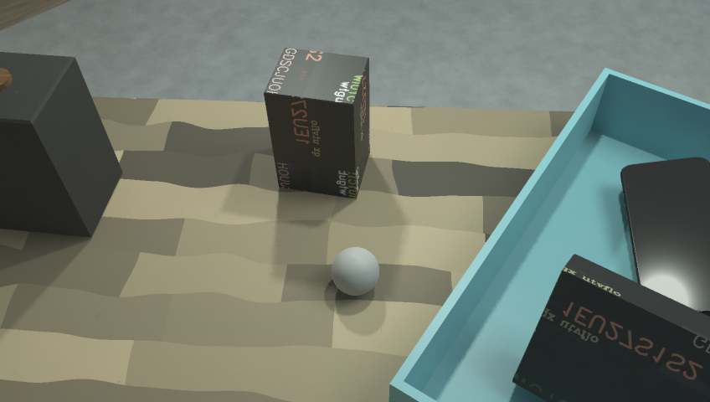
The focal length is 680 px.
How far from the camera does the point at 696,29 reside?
205.3 centimetres

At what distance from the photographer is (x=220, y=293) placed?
57.3cm

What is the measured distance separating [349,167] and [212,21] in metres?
1.68

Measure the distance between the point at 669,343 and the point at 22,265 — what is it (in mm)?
520

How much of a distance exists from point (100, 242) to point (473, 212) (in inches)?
13.38

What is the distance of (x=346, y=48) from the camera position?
6.656 ft

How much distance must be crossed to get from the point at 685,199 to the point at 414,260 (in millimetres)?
235

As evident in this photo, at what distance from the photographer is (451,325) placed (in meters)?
0.50

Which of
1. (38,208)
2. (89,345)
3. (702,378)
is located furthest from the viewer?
(38,208)

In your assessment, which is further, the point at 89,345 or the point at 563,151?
the point at 563,151

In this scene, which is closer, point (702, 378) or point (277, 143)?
point (702, 378)

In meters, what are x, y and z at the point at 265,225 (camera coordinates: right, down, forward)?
(-0.081, 0.023, 0.619)

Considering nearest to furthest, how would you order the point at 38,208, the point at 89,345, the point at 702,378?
the point at 702,378 < the point at 89,345 < the point at 38,208

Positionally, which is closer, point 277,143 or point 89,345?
point 89,345

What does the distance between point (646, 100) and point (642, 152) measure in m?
0.06

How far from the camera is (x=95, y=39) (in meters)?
2.08

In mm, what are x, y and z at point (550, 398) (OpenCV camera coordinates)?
(139, 140, 483)

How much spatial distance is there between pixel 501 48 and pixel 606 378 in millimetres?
1681

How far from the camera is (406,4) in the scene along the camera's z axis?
2.17 metres

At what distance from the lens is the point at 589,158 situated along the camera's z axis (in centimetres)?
66.0

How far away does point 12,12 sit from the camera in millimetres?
2169

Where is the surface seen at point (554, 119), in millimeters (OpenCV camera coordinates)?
(207, -84, 702)

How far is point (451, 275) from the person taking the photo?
580mm
